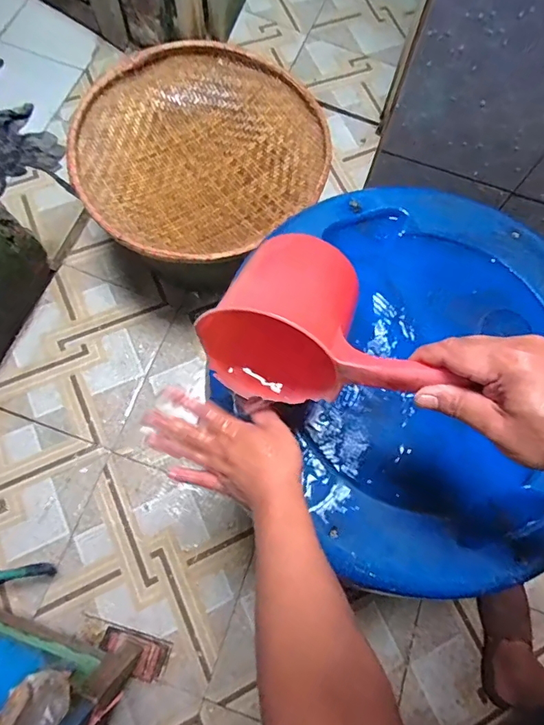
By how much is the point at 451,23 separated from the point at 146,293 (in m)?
0.879

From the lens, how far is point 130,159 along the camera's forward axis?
3.361ft

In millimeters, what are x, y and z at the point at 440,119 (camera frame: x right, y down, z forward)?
(276, -397, 734)

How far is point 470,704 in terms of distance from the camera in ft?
3.186

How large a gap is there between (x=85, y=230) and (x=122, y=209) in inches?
11.63

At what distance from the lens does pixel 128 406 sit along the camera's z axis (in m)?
1.132

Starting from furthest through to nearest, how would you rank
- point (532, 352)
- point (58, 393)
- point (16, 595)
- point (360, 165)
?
point (360, 165) → point (58, 393) → point (16, 595) → point (532, 352)

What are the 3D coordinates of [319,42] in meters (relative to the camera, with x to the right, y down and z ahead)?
(0.161, -1.080, 1.517)

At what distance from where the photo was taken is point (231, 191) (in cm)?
102.8

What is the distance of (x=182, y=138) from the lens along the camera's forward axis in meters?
1.066

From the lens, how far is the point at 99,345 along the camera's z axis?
1160mm

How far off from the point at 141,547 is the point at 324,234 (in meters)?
0.824

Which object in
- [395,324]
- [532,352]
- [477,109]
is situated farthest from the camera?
[477,109]

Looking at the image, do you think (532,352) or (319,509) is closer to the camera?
(532,352)

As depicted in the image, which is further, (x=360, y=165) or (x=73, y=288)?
(x=360, y=165)

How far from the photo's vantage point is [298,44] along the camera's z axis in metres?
1.518

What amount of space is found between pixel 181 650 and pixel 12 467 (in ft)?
1.861

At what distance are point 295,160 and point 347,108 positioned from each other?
0.585 m

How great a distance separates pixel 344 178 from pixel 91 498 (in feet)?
3.801

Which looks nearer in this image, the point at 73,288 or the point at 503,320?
the point at 503,320

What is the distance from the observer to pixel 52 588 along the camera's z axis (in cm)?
98.8

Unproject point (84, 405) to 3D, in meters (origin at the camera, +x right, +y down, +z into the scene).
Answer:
(-0.467, 0.107, 1.120)

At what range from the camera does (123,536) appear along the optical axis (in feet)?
3.422
